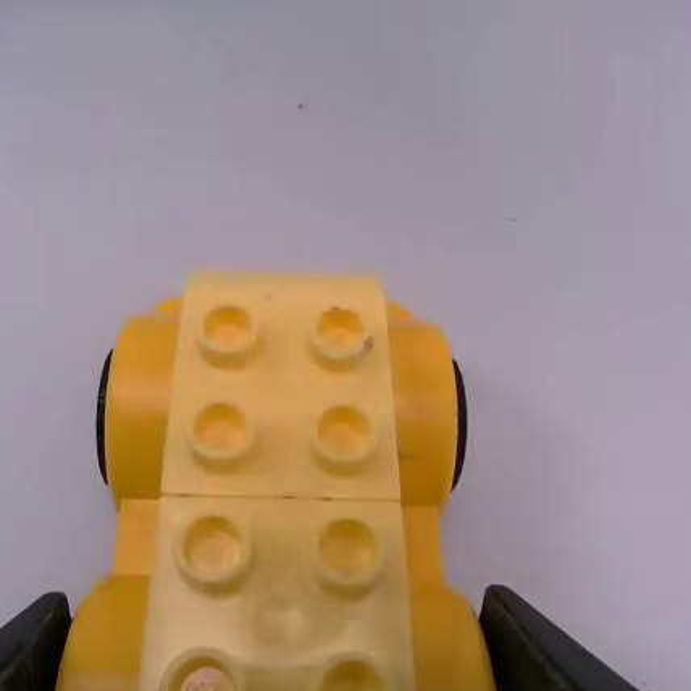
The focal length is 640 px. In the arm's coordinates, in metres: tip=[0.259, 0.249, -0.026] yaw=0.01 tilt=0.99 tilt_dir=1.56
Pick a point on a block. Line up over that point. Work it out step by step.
Block: at (280, 665)
Spot straight below the gripper: (277, 627)
Error right in the image ≈ 0.000 m
Error up in the image ≈ -0.008 m
Image right, in the arm's axes = (cos(yaw), sin(yaw)) = (cos(0.01), sin(0.01)) = (1.000, 0.010)
Image up, in the arm's axes = (-sin(yaw), cos(yaw)) = (-0.010, 1.000)
Move = error right · image right + error up · image up = 0.000 · (1.000, 0.010) + (-0.008) · (-0.010, 1.000) = (0.000, -0.008) m
Goal = tip + move = (0.259, 0.249) + (0.000, -0.008) = (0.259, 0.241) m
Distance to move = √(0.000² + (-0.008)²) = 0.008 m
Already lined up (within 0.02 m)? 0.008 < 0.02, so yes
